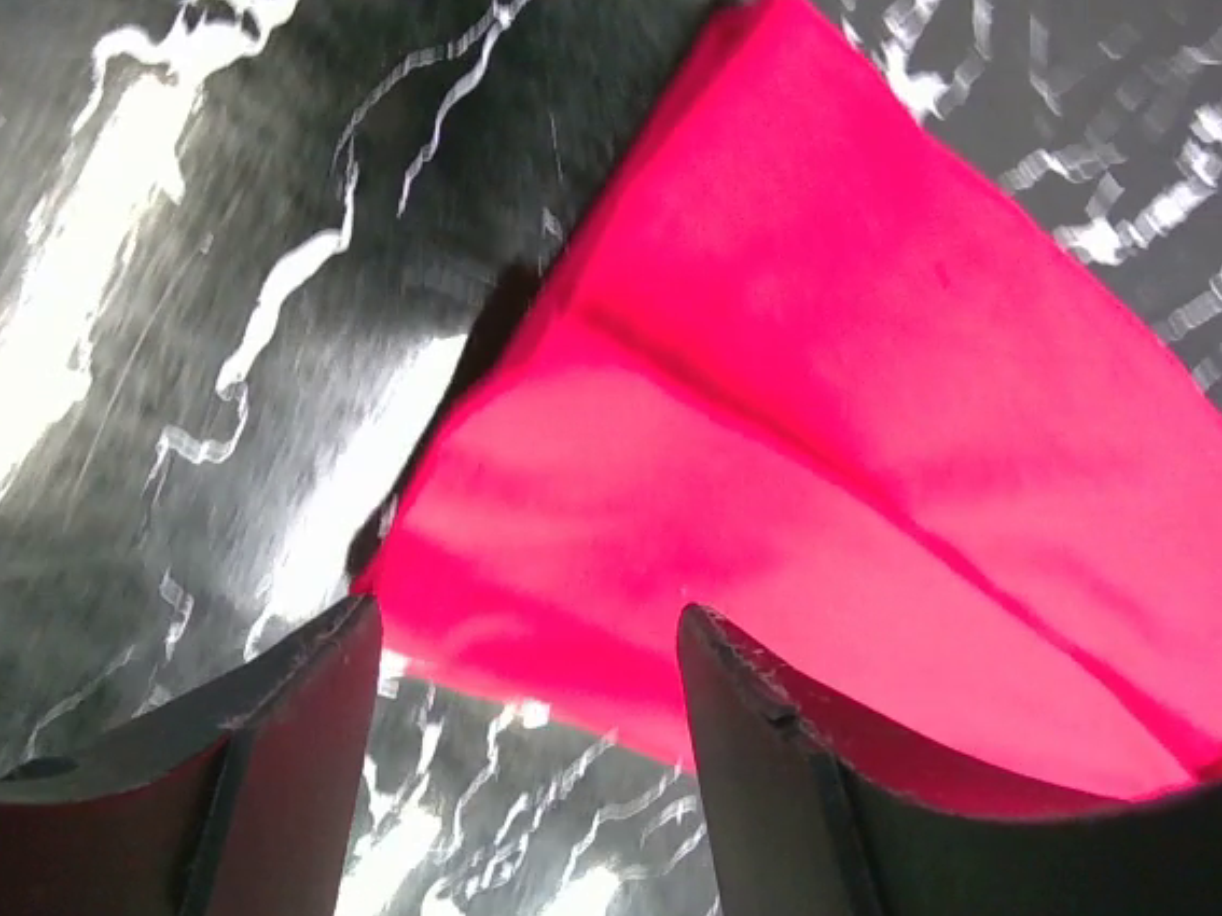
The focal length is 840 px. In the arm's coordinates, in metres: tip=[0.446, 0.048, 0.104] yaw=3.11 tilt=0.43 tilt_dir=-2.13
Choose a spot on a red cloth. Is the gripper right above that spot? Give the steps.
Red cloth: at (811, 397)
Going straight down, the gripper lands at: (461, 440)
Gap right in the image ≈ 0.102 m
Gap up in the image ≈ 0.004 m
Image right, in the arm's axes = (cos(yaw), sin(yaw)) = (cos(3.11), sin(3.11)) = (-1.000, 0.032)
Image up, in the arm's axes = (-sin(yaw), cos(yaw)) = (-0.032, -1.000)
Move = gap right × image right + gap up × image up = 0.102 × (-1.000, 0.032) + 0.004 × (-0.032, -1.000) = (-0.102, -0.001) m
New position = tip + move = (0.446, 0.048) + (-0.102, -0.001) = (0.344, 0.047) m
Distance to move = √((-0.102)² + (-0.001)²) = 0.102 m
Lined up (within 0.02 m)? 0.102 ≥ 0.02, so no
